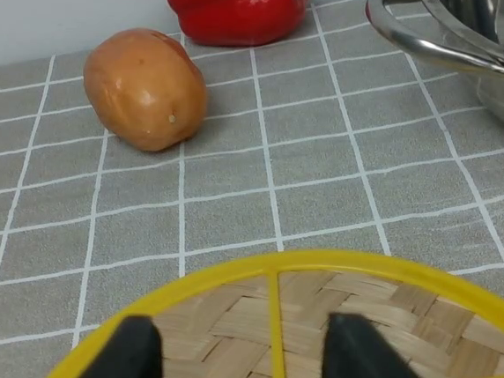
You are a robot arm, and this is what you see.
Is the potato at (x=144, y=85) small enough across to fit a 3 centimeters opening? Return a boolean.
false
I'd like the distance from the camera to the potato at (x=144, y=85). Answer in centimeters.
about 39.4 centimeters
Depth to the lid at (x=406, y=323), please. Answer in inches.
about 11.3 inches
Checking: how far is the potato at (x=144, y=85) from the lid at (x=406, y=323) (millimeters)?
about 180 millimeters
